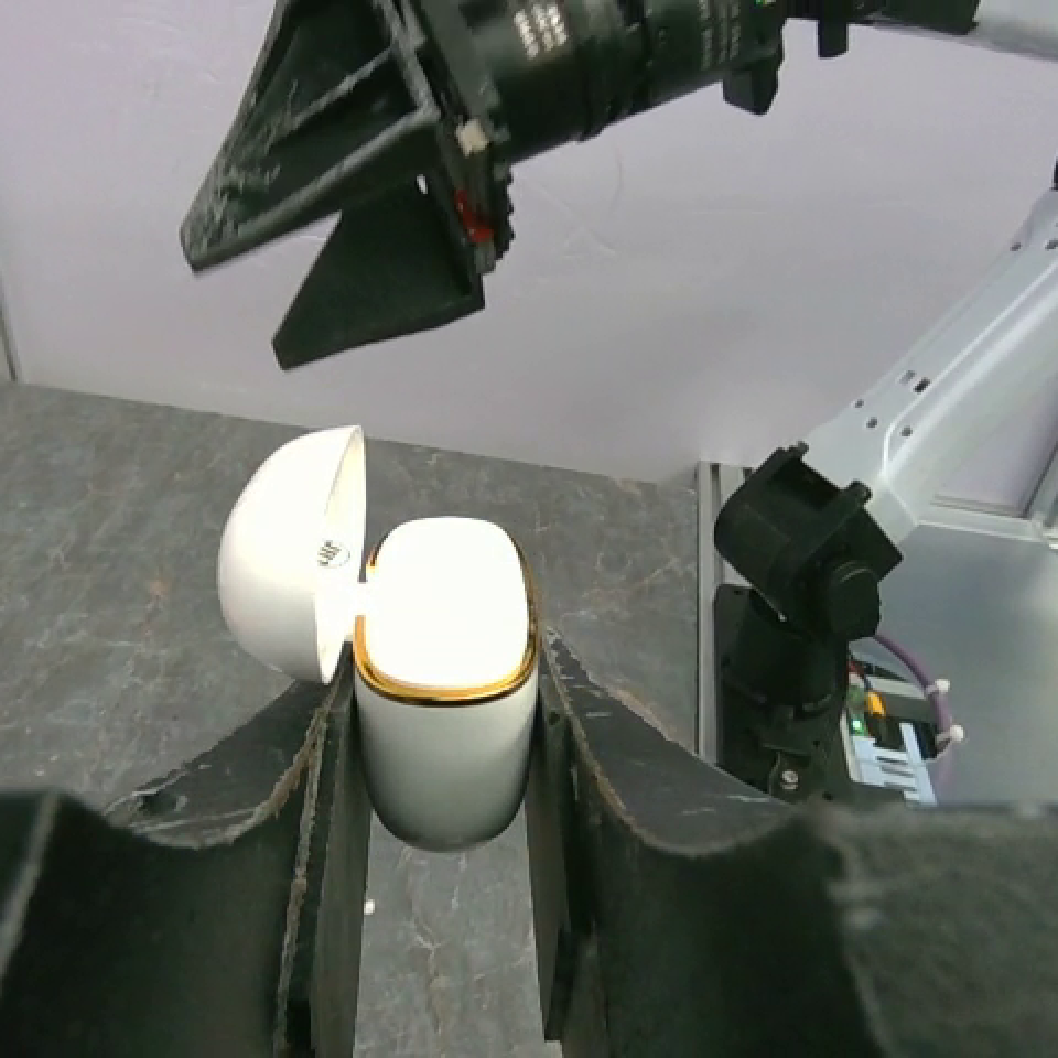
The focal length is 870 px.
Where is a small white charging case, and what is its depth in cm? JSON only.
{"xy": [437, 622], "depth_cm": 11.1}
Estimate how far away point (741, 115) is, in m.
0.648
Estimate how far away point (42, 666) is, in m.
0.521
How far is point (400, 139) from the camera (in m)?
0.229
